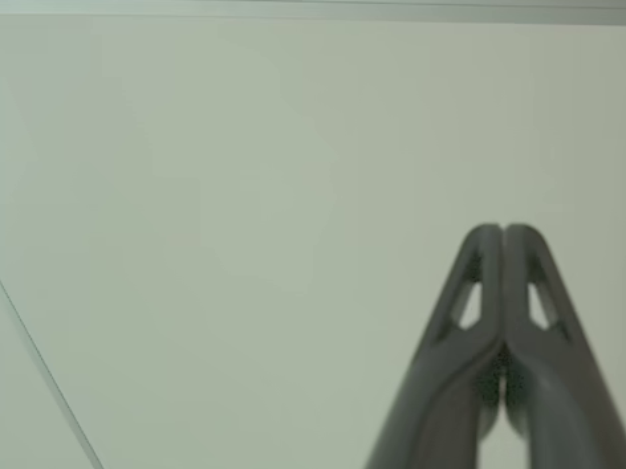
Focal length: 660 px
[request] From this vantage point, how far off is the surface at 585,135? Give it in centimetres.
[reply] Roughly 69.6 centimetres from the viewpoint.
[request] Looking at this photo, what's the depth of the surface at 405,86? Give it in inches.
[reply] 28.5 inches from the camera.
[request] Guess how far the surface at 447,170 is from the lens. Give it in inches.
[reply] That's 30.6 inches.
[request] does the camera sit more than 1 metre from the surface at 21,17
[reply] no
